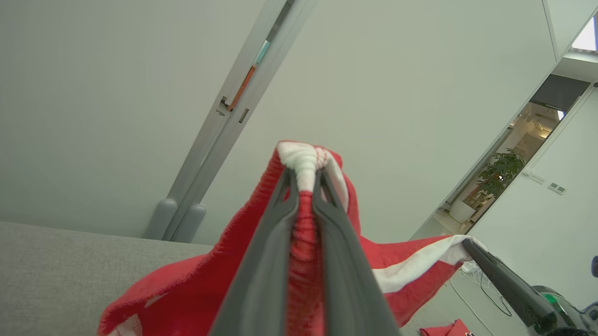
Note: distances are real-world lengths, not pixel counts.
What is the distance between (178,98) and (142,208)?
0.260 meters

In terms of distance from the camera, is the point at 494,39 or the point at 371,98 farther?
the point at 494,39

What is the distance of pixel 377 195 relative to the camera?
2.749 ft

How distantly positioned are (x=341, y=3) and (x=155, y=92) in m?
0.401

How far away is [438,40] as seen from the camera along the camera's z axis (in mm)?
610

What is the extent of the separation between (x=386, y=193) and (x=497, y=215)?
3.251 m

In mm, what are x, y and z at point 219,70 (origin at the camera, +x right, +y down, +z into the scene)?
(-149, -185, 443)

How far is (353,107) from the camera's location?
61.2 cm

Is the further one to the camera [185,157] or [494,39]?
[494,39]

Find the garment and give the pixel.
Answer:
(304, 159)

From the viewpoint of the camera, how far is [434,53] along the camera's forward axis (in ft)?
2.056

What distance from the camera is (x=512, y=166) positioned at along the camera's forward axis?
3.843 meters

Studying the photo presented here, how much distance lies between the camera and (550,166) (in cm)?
279.9

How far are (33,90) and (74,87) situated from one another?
5.6 centimetres

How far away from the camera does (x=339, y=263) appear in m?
0.064

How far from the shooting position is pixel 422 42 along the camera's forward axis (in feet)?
1.950

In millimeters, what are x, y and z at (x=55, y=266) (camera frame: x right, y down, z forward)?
(-202, 83, 189)

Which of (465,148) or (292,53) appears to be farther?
(465,148)
